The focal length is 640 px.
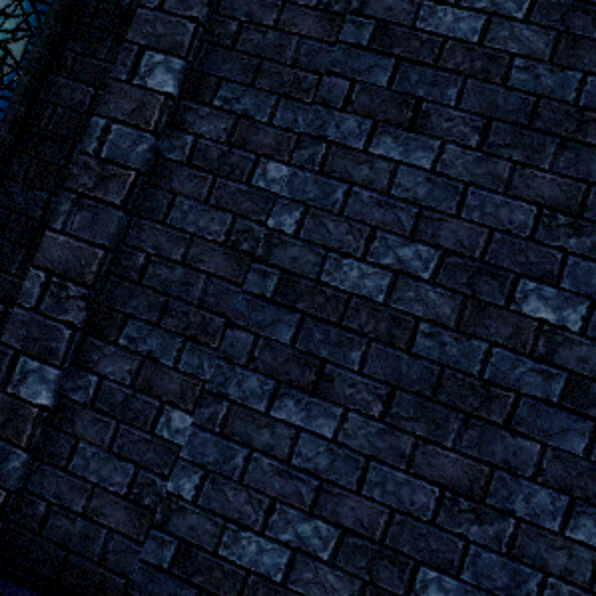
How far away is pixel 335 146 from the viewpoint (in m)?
3.65

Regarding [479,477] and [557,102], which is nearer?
[479,477]

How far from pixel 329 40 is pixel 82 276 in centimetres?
197

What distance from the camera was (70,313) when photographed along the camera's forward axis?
3477mm

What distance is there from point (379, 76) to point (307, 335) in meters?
1.53

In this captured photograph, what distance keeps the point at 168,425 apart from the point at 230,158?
1.56 metres

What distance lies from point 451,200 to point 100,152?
199 centimetres

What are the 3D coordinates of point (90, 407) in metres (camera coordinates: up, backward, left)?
(-0.62, -3.48, 1.18)

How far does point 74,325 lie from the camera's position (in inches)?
137

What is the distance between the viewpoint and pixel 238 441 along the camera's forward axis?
3.45 meters

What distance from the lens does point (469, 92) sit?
368cm

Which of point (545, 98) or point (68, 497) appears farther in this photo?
point (545, 98)

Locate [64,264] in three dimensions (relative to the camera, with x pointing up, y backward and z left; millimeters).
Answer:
(199, -3516, 1358)

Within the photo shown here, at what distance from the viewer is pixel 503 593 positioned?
334 centimetres

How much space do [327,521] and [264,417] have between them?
614 mm

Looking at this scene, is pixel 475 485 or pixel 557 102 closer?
pixel 475 485

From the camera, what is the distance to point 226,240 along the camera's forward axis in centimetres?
359

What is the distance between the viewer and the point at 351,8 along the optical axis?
12.3ft

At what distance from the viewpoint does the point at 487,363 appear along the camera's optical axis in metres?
3.49

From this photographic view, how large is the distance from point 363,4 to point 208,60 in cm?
95

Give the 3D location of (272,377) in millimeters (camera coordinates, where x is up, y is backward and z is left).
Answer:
(-428, -3488, 164)
